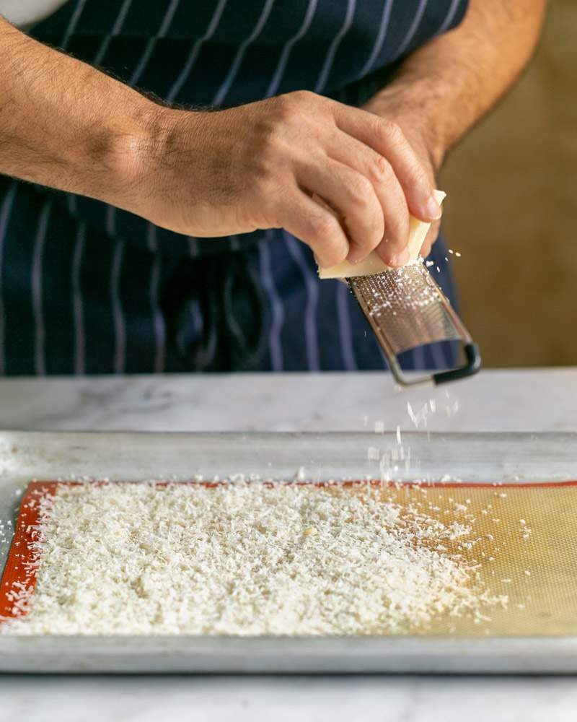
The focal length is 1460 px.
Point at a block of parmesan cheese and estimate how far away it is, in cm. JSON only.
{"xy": [375, 258], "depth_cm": 81.5}
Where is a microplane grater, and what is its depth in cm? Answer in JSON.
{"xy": [412, 319], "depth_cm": 76.0}
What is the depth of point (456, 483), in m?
0.87
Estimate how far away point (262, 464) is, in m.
0.89
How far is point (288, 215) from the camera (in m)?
0.77
